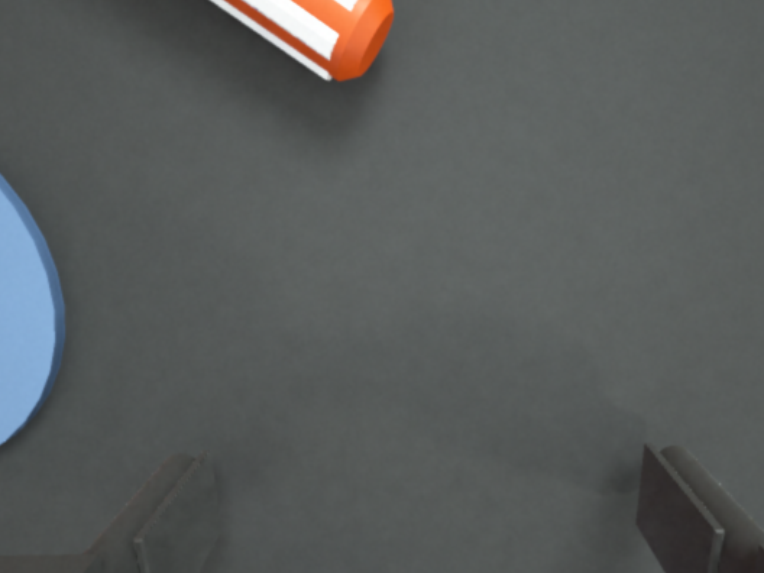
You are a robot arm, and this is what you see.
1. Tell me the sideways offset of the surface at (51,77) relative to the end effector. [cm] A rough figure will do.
left: 8
